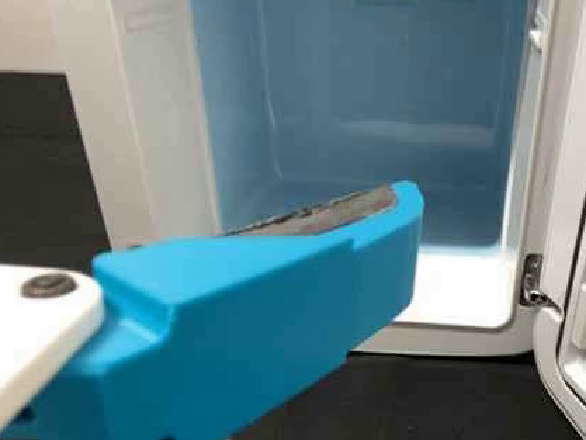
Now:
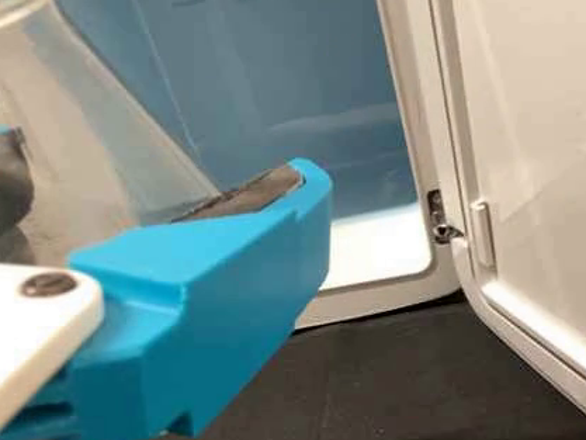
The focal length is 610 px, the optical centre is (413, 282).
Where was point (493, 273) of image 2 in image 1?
[582, 355]
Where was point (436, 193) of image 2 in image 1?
[537, 257]
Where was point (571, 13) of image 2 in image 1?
out of view
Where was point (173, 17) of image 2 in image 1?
[291, 2]
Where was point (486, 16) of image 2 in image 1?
out of view
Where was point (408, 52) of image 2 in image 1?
[555, 118]
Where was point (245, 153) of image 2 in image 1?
[322, 151]
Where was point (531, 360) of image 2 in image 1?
out of view
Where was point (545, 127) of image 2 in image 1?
out of view
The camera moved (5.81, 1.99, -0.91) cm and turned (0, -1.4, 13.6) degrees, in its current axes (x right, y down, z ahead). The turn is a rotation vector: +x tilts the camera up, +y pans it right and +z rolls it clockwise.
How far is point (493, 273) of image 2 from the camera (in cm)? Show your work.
Match in image 1: (582, 355)
Lens distortion: small
Corrected for the turn = (582, 355) rotated by (0, 1.4, -13.6) degrees = (611, 312)
Shift in x = 611 - 493 = 118 px
Pixels from centre = 611 - 413 = 198 px
Depth = (focal length * move right - pixels from centre * move ahead) / shift = (610 * 5.81 - 198 * (-0.91)) / 118 = (3544.1 - (-180.18)) / 118 = 3724.28 / 118 = 31.6 cm
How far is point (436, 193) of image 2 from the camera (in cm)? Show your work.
Match in image 1: (537, 257)
Lens distortion: small
Corrected for the turn = (537, 257) rotated by (0, 1.4, -13.6) degrees = (543, 227)
Shift in x = 543 - 436 = 107 px
Pixels from centre = 543 - 413 = 130 px
Depth = (focal length * move right - pixels from centre * move ahead) / shift = (610 * 5.81 - 130 * (-0.91)) / 107 = (3544.1 - (-118.3)) / 107 = 3662.4 / 107 = 34.2 cm
